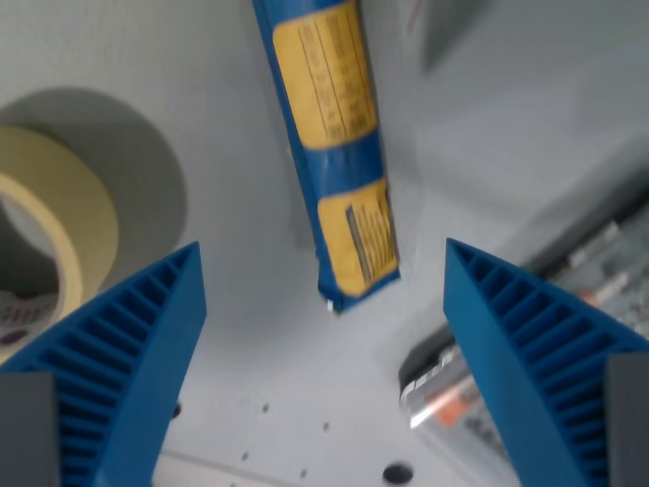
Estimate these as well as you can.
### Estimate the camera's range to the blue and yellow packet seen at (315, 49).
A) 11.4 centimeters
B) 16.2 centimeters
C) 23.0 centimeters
C) 23.0 centimeters

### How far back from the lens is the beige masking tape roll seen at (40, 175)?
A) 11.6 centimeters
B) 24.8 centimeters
B) 24.8 centimeters

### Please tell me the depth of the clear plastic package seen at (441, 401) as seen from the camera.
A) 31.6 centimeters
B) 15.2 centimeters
A) 31.6 centimeters

